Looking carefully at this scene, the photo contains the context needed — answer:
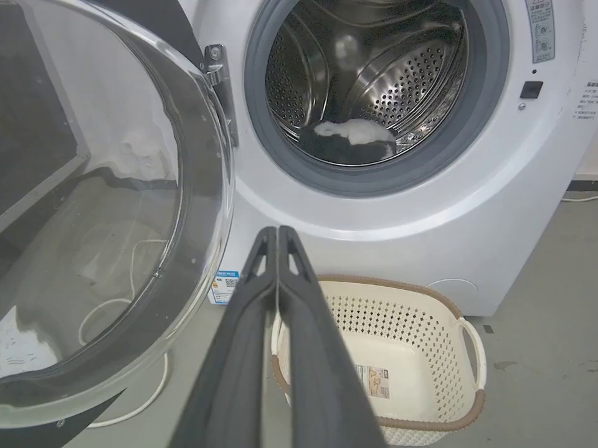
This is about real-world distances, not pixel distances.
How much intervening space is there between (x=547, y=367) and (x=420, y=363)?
0.816 feet

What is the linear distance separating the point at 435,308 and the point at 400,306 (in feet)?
0.21

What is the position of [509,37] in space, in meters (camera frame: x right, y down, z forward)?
(0.255, -0.226, 0.363)

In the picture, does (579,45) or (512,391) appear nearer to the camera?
(579,45)

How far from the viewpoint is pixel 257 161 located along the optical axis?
486 mm

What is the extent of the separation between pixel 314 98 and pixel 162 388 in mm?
747

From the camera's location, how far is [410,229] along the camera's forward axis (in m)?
0.53

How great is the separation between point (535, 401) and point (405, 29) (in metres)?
0.79

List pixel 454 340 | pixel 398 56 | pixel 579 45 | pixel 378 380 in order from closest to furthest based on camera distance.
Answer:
1. pixel 579 45
2. pixel 454 340
3. pixel 378 380
4. pixel 398 56

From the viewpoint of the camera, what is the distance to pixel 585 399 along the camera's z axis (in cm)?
55.0

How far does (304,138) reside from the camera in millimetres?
609

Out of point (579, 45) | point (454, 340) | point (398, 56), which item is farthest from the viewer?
point (398, 56)

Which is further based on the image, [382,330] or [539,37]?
[382,330]

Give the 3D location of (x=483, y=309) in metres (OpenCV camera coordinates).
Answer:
(0.379, 0.177, 0.643)

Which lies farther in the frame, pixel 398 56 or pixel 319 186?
pixel 398 56

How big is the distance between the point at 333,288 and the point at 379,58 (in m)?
0.55

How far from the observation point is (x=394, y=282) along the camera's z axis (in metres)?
0.58

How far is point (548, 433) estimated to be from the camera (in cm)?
51.1

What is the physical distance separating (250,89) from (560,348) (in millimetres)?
778

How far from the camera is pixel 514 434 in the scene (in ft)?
1.68

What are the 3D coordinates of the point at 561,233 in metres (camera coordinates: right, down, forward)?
(0.763, 0.028, 0.899)

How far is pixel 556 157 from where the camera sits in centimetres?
43.1

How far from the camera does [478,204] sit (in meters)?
0.49
